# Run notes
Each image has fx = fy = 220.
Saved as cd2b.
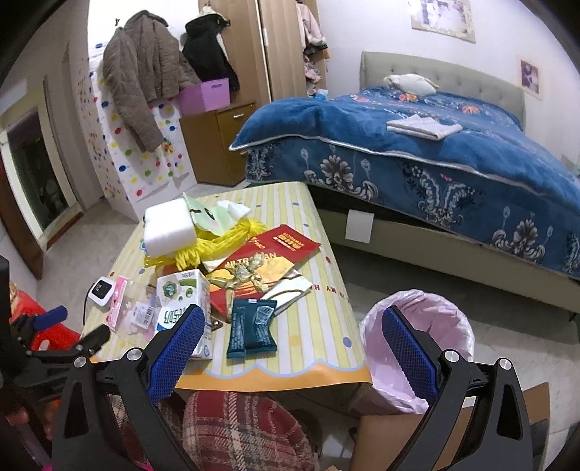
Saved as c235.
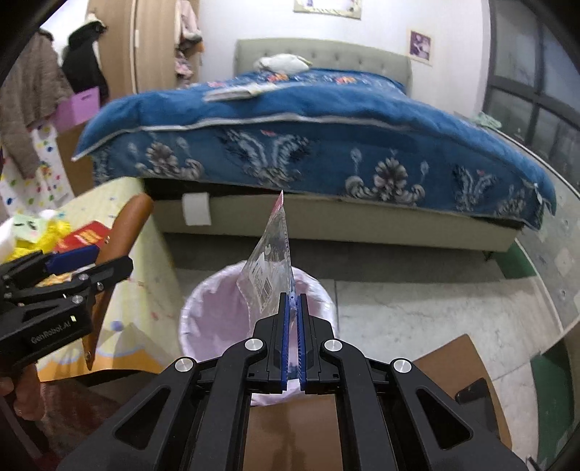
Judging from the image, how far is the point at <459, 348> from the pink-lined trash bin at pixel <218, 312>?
0.471m
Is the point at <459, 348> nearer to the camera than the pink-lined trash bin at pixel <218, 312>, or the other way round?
The point at <459, 348>
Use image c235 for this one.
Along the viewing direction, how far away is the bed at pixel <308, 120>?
0.419m
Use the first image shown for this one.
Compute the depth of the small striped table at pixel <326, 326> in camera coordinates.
0.237m
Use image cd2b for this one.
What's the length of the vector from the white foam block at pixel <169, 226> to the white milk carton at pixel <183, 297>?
0.087m
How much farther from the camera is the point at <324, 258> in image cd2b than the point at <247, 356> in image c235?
0.241m
